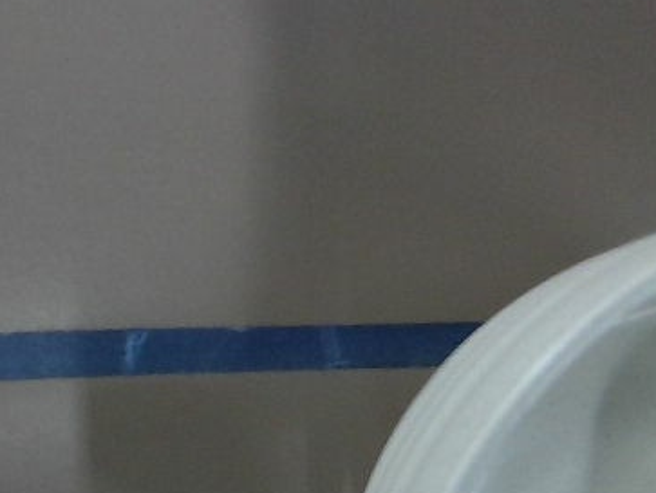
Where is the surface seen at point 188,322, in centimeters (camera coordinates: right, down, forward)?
(-2.9, 1.6, 17.5)

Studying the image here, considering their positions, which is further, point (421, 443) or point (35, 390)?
point (35, 390)

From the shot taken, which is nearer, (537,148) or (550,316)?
(550,316)

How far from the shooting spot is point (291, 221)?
0.581 feet

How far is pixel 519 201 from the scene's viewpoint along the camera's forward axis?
18.6 cm

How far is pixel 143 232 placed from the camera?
0.17 m

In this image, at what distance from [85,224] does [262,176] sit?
38 millimetres

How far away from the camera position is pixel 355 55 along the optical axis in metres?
0.18

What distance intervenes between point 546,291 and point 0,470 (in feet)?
0.38

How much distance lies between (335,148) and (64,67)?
2.24 inches

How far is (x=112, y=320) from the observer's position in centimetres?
17.2

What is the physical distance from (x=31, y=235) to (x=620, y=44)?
0.13m

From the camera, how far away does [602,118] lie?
0.618 feet

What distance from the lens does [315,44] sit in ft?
0.58

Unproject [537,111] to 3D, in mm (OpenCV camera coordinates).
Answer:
(44, -29, 185)

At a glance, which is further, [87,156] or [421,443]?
[87,156]

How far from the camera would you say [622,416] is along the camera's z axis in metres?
0.19

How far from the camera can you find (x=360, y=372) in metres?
0.18

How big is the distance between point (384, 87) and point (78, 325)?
0.08 m

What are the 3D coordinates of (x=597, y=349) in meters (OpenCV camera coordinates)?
(0.056, 0.022, 0.176)
